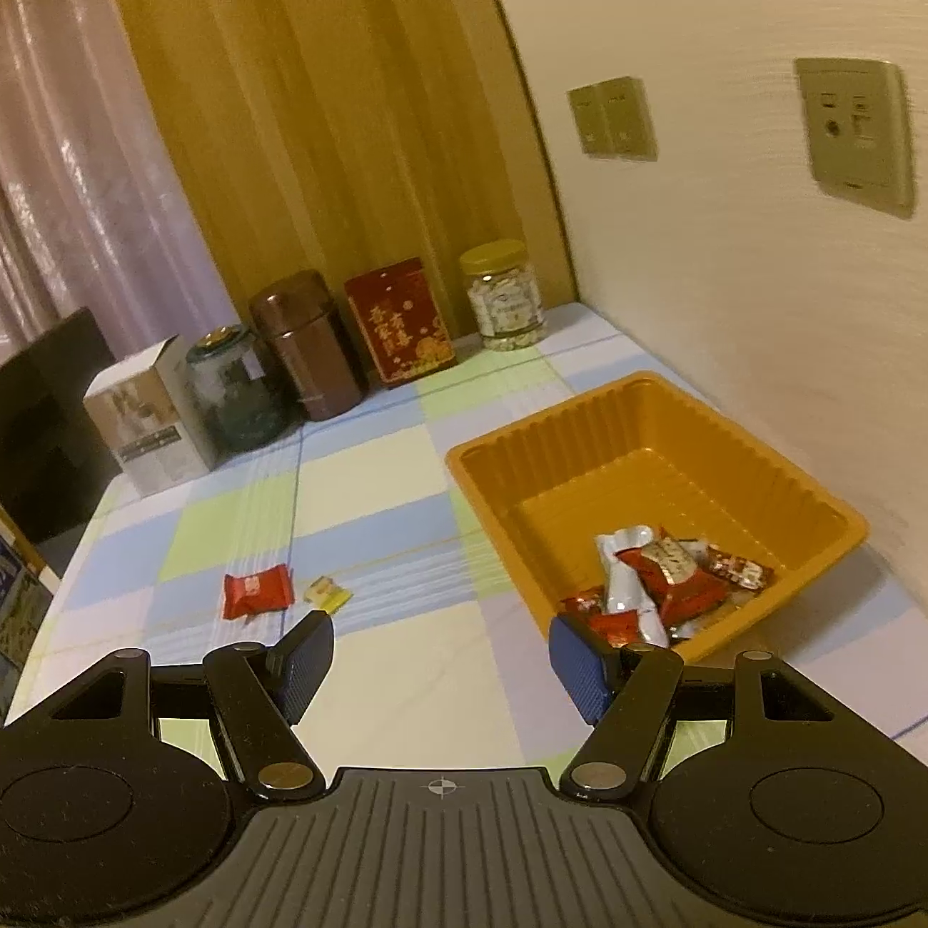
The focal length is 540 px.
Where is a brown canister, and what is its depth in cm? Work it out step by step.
Position in the image: (293, 314)
Edge pixels: (281, 361), (344, 329)
Apparent size = sqrt((344 - 281)**2 + (361 - 329)**2) = 71 px
Real size ~ 9.4 cm
Distance from the camera = focal length * real size / apparent size = 540 * 9.4 / 71 = 71.5 cm
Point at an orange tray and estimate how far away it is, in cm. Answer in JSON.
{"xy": [630, 452], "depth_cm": 47.7}
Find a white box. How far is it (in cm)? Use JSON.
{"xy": [139, 400], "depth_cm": 64.0}
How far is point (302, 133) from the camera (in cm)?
59.4
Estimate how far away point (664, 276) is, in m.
0.51
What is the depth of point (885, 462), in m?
0.27
